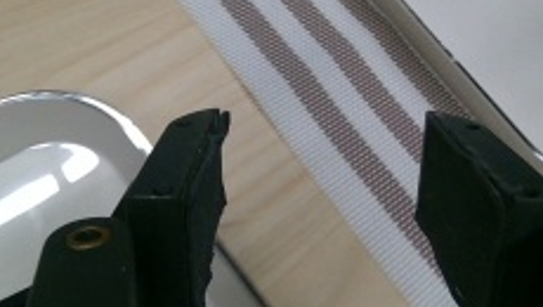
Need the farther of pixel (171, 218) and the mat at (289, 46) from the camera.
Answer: the mat at (289, 46)
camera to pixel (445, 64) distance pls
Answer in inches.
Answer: 7.8 inches
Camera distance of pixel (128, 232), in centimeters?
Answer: 7.2 centimeters
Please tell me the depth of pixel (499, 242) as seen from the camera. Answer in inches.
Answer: 2.9 inches
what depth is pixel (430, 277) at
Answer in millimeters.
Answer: 173 millimeters
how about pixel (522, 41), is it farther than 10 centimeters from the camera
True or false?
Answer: true
